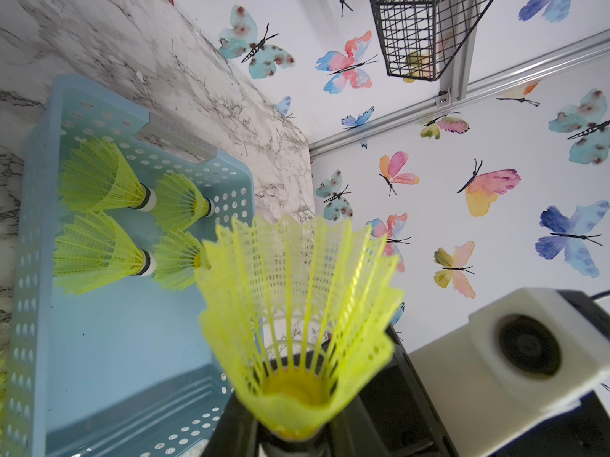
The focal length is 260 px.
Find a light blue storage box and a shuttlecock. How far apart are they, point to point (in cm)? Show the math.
Light blue storage box: at (118, 386), depth ≈ 24.6 cm
Shuttlecock: at (98, 256), depth ≈ 21.3 cm
Offset in the image plane ≈ 12.0 cm
Depth offset = 24.6 - 21.3 = 3.3 cm
Straight-line distance = √(offset in the image plane² + depth offset²) = √(12.0² + 3.3²) = 12.4 cm
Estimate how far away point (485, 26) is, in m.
0.487
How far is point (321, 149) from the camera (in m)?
0.803
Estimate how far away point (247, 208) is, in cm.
34.2
